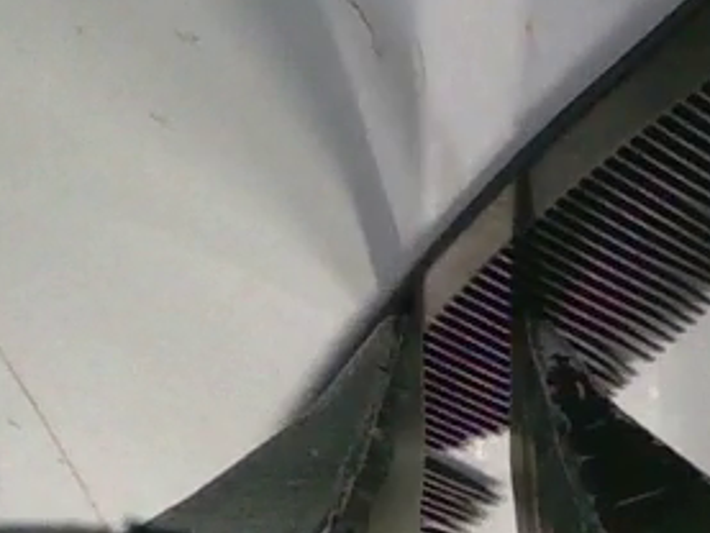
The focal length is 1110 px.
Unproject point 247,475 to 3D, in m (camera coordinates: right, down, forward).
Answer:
(-0.009, 0.017, 0.093)

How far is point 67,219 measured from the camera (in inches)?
5.87

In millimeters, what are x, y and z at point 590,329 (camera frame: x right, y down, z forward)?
(33, 9, 151)

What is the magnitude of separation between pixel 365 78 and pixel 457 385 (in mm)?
53

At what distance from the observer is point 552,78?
0.415ft

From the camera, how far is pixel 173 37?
12.9 centimetres

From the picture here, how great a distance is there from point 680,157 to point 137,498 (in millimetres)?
107

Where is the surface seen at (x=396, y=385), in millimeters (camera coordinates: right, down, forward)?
(5, 12, 117)

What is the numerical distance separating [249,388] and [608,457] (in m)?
0.082

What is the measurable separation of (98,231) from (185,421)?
37 mm

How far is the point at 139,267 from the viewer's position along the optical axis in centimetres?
15.4

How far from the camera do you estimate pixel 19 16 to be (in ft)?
0.426

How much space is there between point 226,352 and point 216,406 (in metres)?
0.012

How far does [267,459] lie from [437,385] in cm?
6.8

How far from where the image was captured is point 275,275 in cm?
15.2

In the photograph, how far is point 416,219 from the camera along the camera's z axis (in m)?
0.142

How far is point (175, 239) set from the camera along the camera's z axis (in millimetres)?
150

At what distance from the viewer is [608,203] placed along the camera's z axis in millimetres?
137
